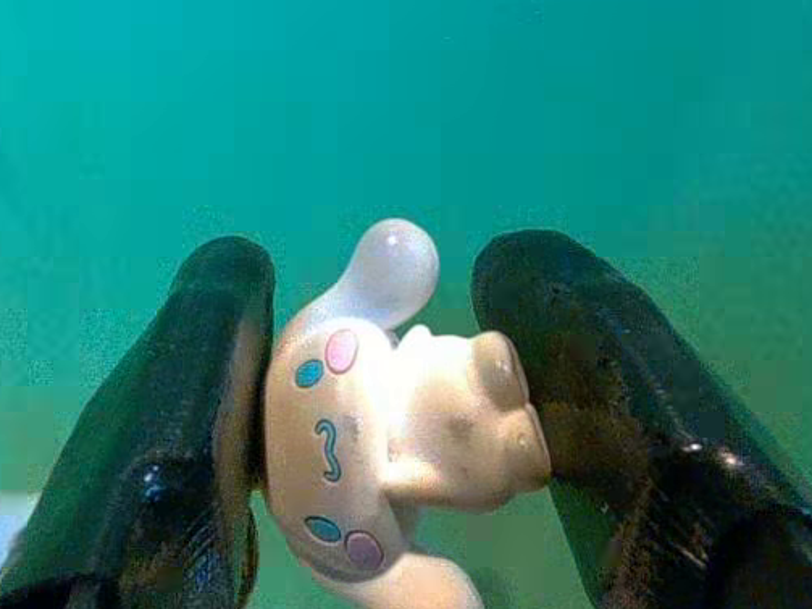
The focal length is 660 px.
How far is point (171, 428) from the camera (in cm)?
6.1
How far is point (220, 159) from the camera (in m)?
0.136
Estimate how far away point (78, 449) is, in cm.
6.3
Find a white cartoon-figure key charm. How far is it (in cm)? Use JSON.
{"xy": [386, 425], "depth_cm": 7.8}
